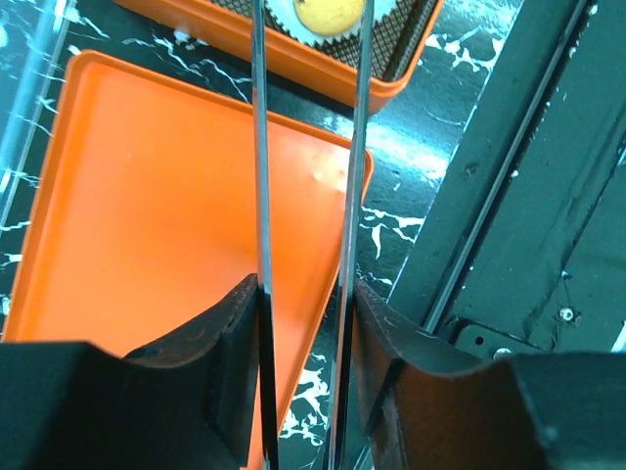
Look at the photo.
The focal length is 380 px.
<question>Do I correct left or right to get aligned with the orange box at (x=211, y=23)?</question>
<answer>Left</answer>
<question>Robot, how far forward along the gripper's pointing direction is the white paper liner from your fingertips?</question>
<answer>Roughly 16 cm</answer>
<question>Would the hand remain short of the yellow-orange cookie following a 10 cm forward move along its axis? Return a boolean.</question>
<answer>True</answer>
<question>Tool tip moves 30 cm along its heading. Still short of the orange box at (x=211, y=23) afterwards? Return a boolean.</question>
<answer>False</answer>
